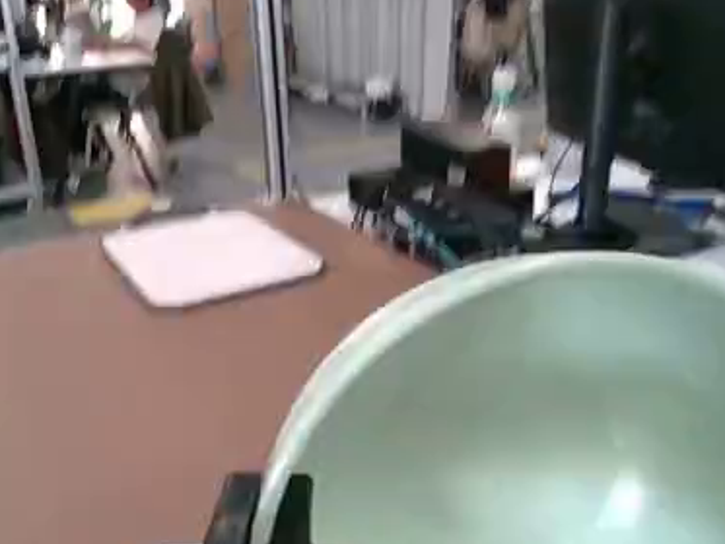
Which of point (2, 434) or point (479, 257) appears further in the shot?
point (479, 257)

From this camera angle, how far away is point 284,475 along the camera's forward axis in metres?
0.134

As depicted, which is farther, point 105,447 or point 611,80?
point 611,80

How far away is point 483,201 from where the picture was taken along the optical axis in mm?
1113

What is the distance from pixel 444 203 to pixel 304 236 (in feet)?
0.696

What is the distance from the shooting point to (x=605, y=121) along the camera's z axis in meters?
0.961

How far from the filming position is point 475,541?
0.203 metres

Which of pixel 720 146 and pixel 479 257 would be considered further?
pixel 479 257

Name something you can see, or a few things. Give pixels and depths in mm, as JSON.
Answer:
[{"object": "small green bowl", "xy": [599, 476], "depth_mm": 206}]

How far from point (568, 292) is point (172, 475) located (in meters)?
0.466

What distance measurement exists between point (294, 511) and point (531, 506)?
0.096 meters

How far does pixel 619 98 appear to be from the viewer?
3.128 feet

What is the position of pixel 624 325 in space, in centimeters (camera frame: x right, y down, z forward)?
(6.3, 1.3, 18.6)

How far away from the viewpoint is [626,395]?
0.652 feet

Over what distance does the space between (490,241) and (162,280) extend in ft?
1.375

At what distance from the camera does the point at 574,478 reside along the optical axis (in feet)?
0.677

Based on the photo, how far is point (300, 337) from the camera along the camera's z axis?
2.556ft

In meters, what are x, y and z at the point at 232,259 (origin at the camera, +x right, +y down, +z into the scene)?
(-0.169, -0.017, 0.968)
